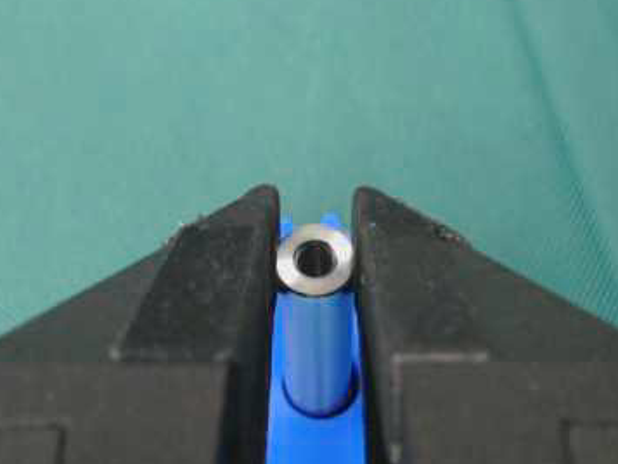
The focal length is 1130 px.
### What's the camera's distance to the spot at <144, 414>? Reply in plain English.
The z-distance from the camera to the spot at <144, 414> is 8.6cm.

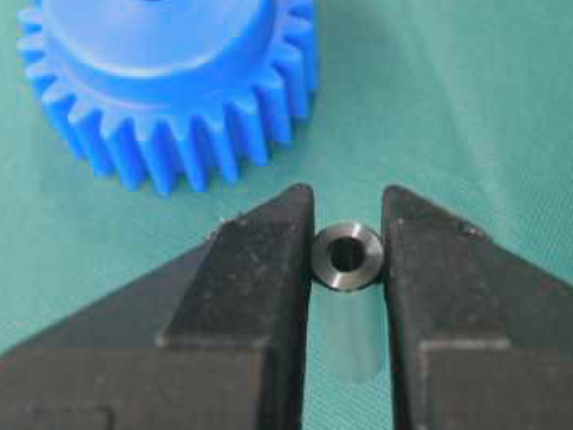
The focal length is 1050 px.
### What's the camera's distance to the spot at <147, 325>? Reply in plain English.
The z-distance from the camera to the spot at <147, 325> is 10.0cm.

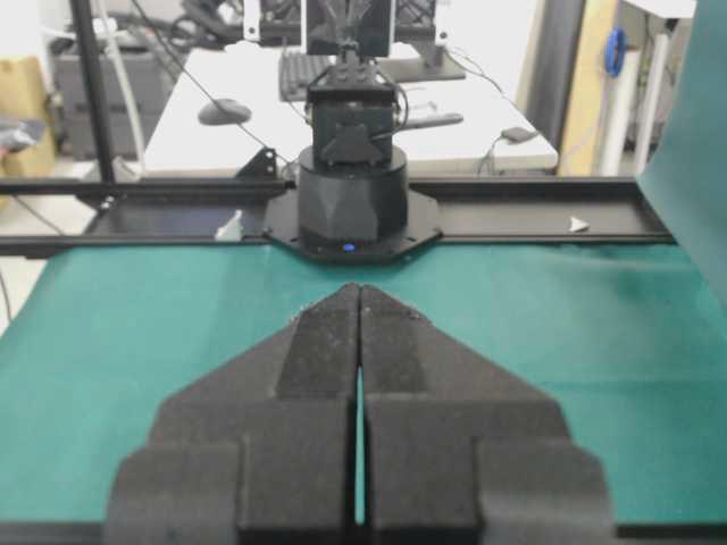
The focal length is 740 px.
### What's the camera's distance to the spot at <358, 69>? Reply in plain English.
The z-distance from the camera to the spot at <358, 69> is 70.8cm.

